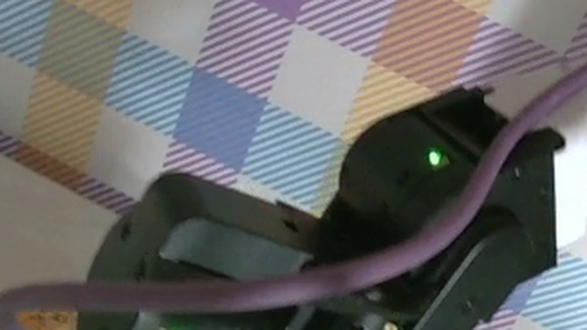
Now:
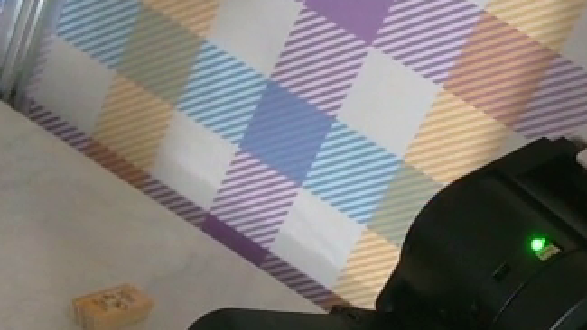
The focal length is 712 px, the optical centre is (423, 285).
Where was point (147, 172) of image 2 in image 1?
[82, 171]
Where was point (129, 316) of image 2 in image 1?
[69, 327]
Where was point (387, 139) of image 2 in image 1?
[322, 118]
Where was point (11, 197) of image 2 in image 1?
out of view
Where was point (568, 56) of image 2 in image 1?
[494, 18]
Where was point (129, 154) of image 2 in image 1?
[61, 154]
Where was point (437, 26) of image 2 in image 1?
out of view
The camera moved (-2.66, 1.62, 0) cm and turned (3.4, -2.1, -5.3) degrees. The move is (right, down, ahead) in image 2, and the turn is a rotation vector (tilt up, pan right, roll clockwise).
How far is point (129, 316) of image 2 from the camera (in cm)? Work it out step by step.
Match in image 1: (69, 327)
Lens distortion: small
Without the rotation = (69, 327) rotated by (-3.4, 2.1, 5.3) degrees = (95, 337)
Disparity in x = 95 − 129 = -34 px
Pixels from centre = 95 − 423 = -328 px
Depth = (focal length × move right − pixels from centre × move ahead) / disparity = (712 × (-2.66) − (-328) × 0) / (-34) = (-1893.92 − 0) / (-34) = -1893.92 / (-34) = 55.7 cm
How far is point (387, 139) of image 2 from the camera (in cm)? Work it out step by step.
Match in image 1: (322, 118)
Lens distortion: small
Without the rotation = (322, 118) rotated by (-3.4, 2.1, 5.3) degrees = (363, 155)
Disparity in x = 363 − 387 = -24 px
Pixels from centre = 363 − 423 = -60 px
Depth = (focal length × move right − pixels from centre × move ahead) / disparity = (712 × (-2.66) − (-60) × 0) / (-24) = (-1893.92 − 0) / (-24) = -1893.92 / (-24) = 78.9 cm
